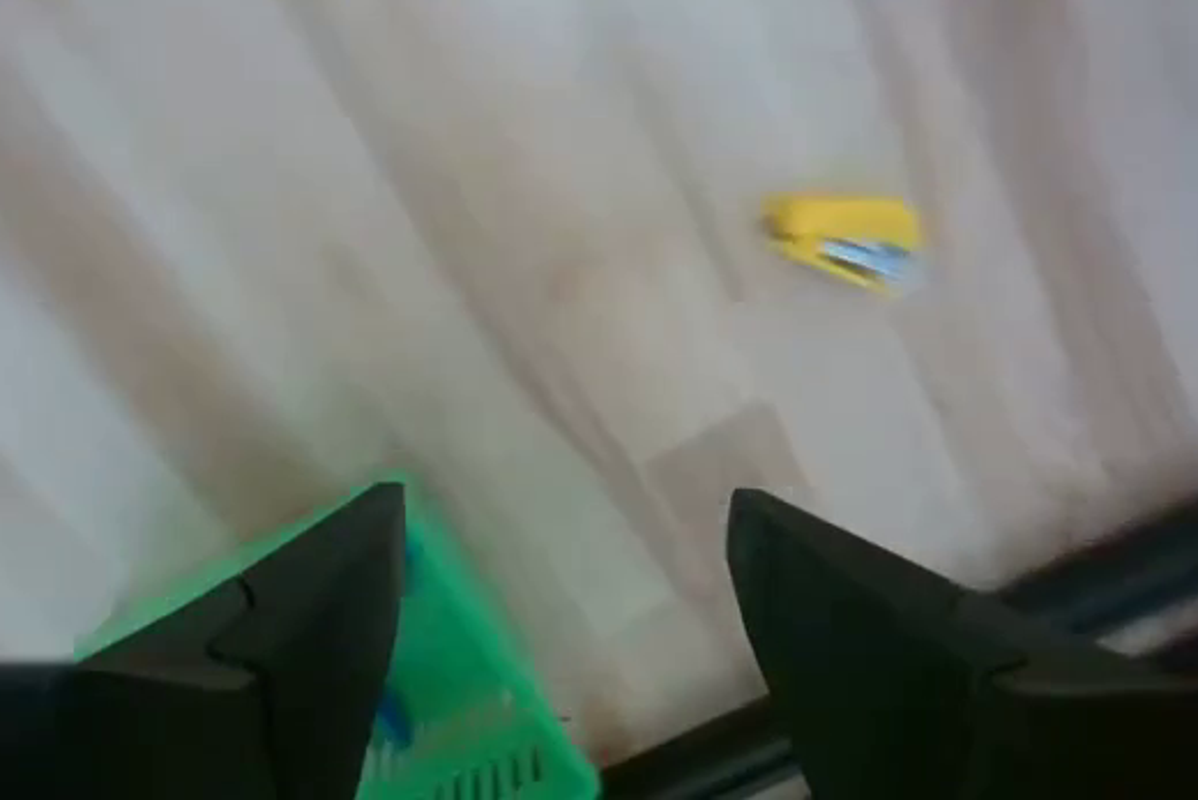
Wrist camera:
> Longest visible extent of the small yellow stapler in millimeters? Reply in plain English.
End to end, the small yellow stapler spans about 39 mm.
> Need the farther of the small yellow stapler and the green basket at (489,750) from the camera. Reply in plain English.
Between the small yellow stapler and the green basket at (489,750), the greater distance from the camera belongs to the green basket.
> open gripper how much for the small yellow stapler in millimeters? Reply in plain English.
A grasp on the small yellow stapler requires a jaw opening of about 22 mm.
